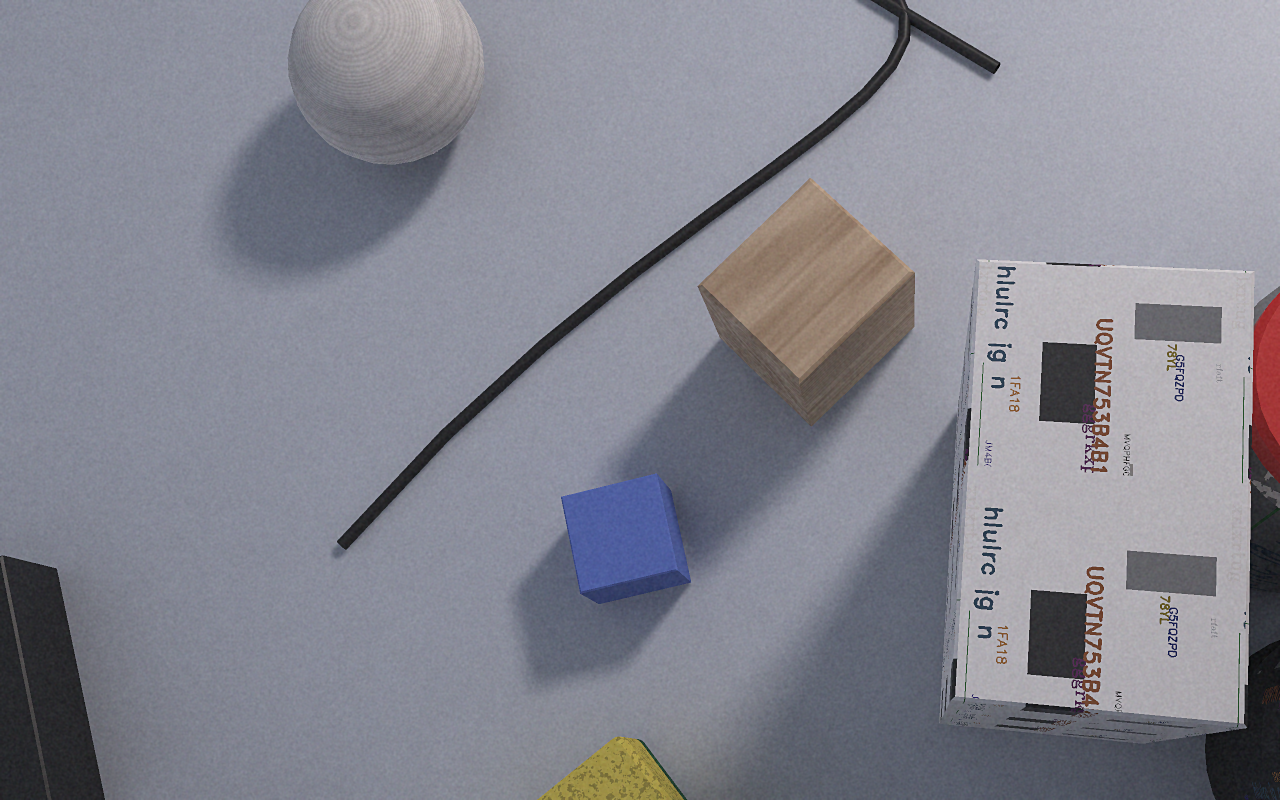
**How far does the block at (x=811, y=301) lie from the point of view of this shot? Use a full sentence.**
The distance from the camera to the block at (x=811, y=301) is 462 millimetres.

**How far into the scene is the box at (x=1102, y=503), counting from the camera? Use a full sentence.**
The distance from the camera to the box at (x=1102, y=503) comes out to 341 millimetres.

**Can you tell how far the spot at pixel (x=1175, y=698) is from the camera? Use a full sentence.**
The range from the camera to the spot at pixel (x=1175, y=698) is 329 millimetres.

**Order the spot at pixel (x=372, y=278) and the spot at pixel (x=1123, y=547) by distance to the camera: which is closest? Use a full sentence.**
Between the spot at pixel (x=372, y=278) and the spot at pixel (x=1123, y=547), the one closer to the camera is the spot at pixel (x=1123, y=547).

